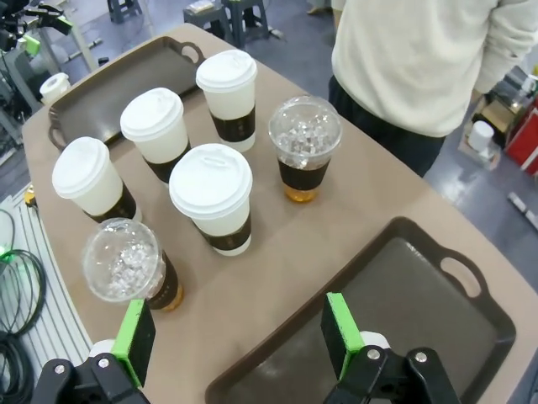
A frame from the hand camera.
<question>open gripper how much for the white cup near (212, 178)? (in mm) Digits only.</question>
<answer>80</answer>
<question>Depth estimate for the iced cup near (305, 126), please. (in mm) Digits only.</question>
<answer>337</answer>
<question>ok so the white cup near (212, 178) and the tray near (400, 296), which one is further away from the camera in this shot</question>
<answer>tray</answer>
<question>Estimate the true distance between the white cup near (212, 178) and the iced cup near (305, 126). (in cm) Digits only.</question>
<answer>12.2</answer>
